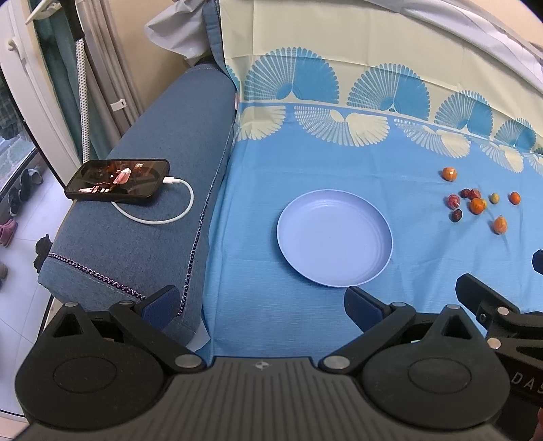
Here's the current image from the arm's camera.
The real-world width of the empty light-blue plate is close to 20cm.
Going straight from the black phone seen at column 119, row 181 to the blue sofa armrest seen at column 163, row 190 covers 7cm.
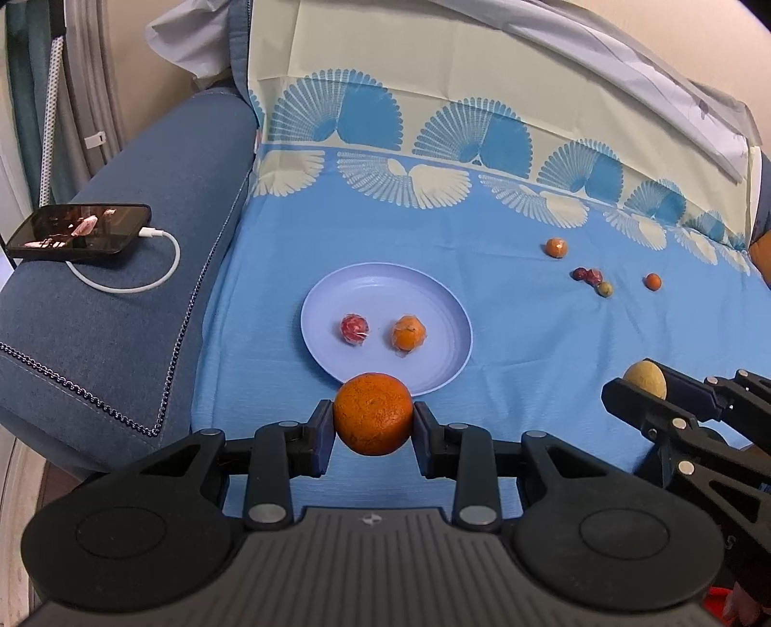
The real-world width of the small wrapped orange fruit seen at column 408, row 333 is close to 4cm.
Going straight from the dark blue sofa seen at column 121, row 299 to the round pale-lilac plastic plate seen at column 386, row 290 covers 32cm.
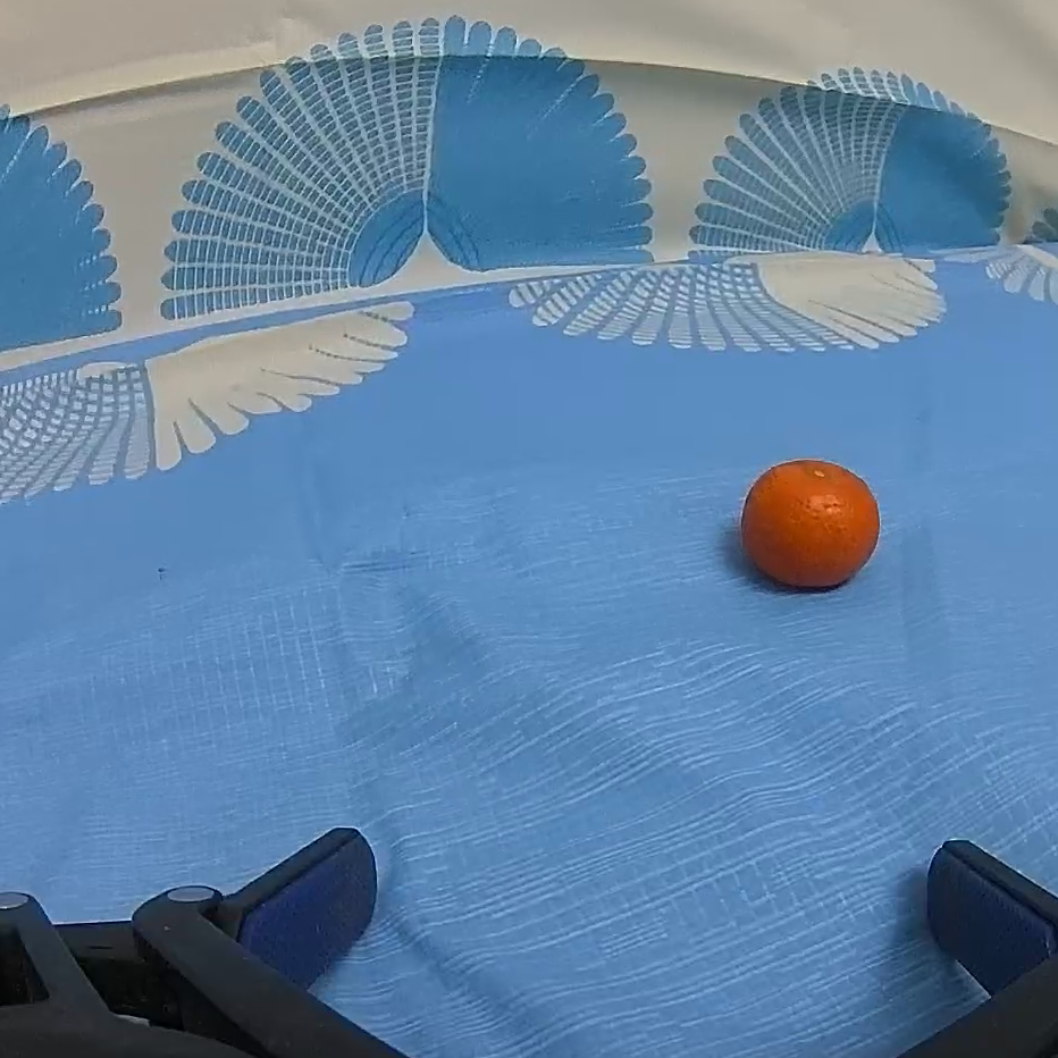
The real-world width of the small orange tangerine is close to 4cm.
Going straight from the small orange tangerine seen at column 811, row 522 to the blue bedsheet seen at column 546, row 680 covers 8cm.
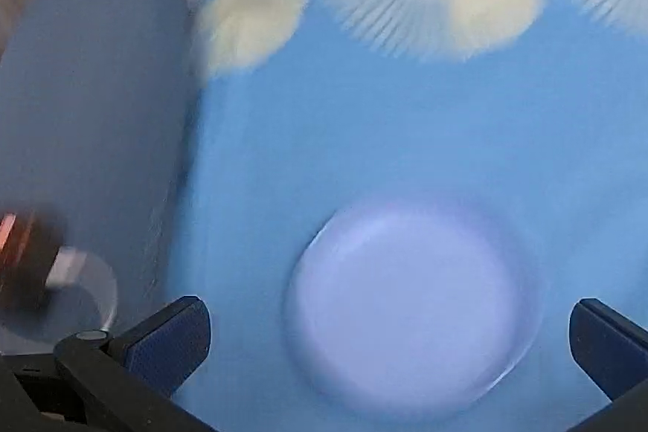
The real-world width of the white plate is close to 20cm.
